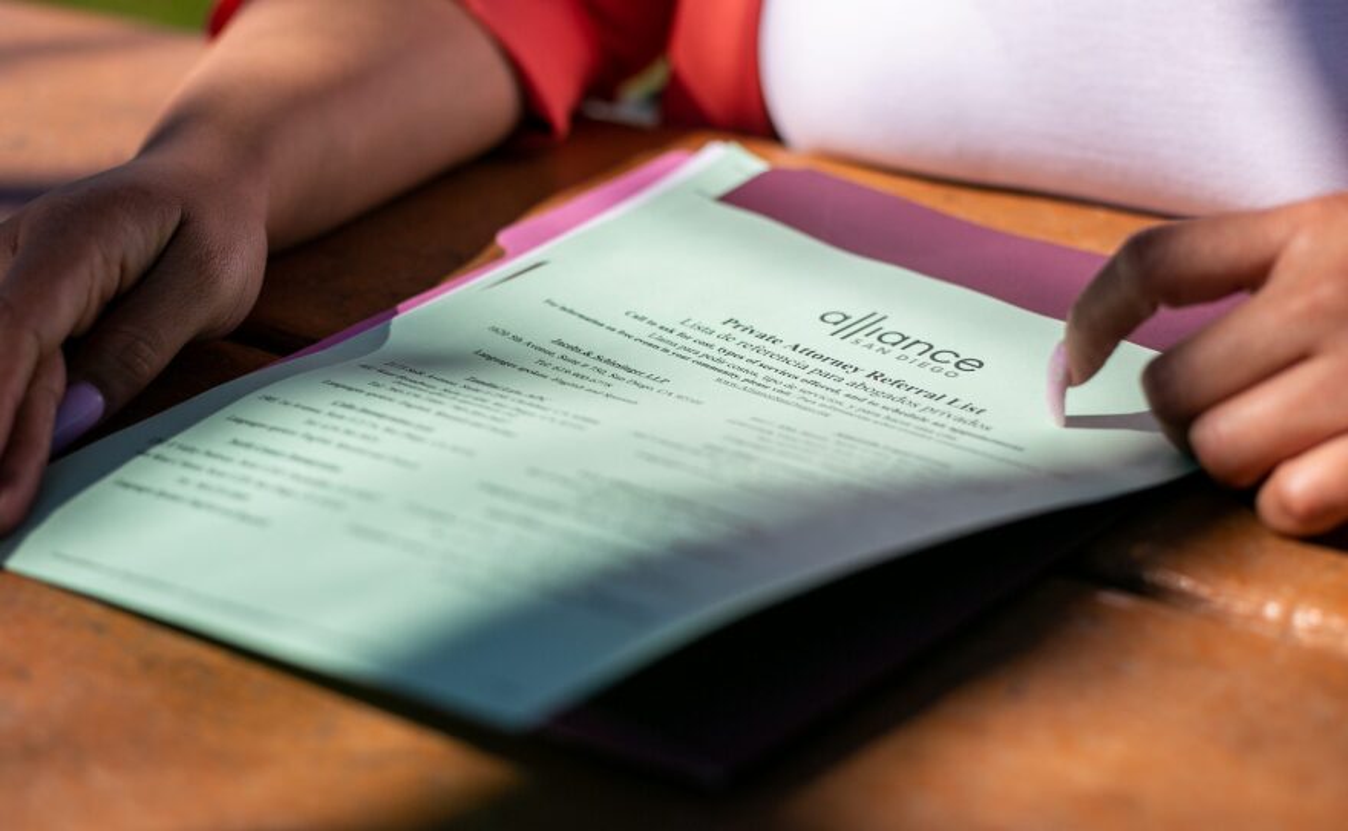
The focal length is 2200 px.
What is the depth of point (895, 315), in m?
0.81
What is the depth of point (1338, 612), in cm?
66.5
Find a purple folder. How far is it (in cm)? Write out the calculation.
Location: (872, 604)
Endpoints: (719, 781), (941, 213)
Apparent size = √((941 - 719)² + (781 - 213)²) = 610 px
Physical size ≈ 18.0 cm
Depth = focal length × physical size / apparent size = 2200 × 18.0 / 610 = 64.9 cm
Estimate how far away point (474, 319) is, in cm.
79.3
